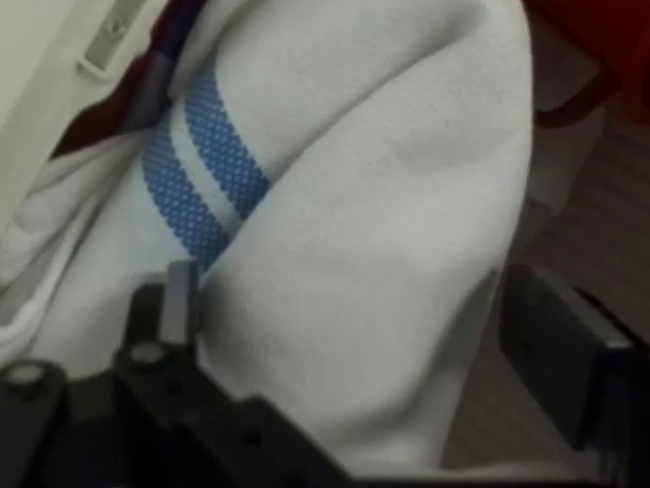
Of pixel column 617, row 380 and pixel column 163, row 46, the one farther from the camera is pixel column 163, row 46.
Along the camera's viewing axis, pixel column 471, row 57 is 14 cm out.
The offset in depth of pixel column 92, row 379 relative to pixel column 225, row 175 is -4 cm.
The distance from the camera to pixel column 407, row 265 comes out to 15 cm.
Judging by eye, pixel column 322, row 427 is 15 cm from the camera.
